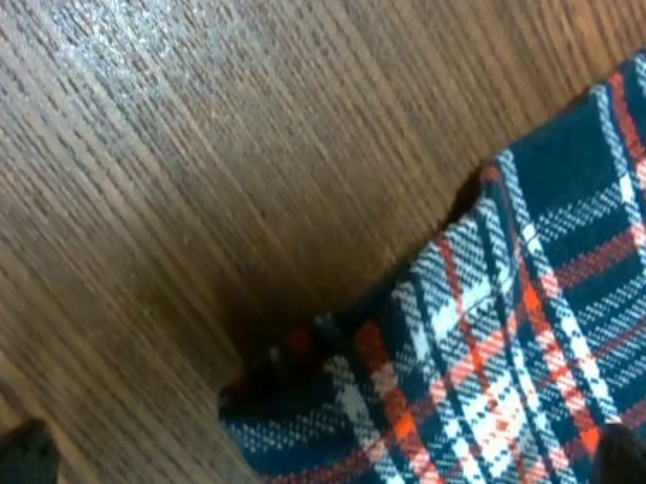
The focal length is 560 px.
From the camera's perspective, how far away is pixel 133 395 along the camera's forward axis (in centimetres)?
10.1

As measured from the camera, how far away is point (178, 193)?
0.326 feet

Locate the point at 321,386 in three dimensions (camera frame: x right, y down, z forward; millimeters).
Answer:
(0, 27, 105)

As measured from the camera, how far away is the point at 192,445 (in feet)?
0.35

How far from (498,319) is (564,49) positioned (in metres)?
0.06

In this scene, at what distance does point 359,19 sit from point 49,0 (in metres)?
0.05

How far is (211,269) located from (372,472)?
0.05 m

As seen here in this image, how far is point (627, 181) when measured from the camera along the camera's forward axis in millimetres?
122

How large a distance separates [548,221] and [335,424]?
0.06 m

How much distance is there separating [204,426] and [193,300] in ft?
0.08

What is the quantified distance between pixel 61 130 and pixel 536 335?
101 millimetres

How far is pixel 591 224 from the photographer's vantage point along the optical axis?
0.12 meters

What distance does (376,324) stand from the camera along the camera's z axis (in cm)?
10.8

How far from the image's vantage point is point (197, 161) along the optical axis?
9.9cm

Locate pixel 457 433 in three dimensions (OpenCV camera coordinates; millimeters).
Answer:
(28, 39, 114)

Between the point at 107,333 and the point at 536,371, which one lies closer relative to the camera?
the point at 107,333

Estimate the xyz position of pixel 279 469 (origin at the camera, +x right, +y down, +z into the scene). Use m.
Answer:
(-0.008, 0.044, 0.107)

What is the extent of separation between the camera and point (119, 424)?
10.1 cm

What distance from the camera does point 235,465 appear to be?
0.355 feet

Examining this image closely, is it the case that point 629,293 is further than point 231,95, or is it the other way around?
point 629,293

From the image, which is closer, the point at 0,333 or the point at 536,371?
the point at 0,333
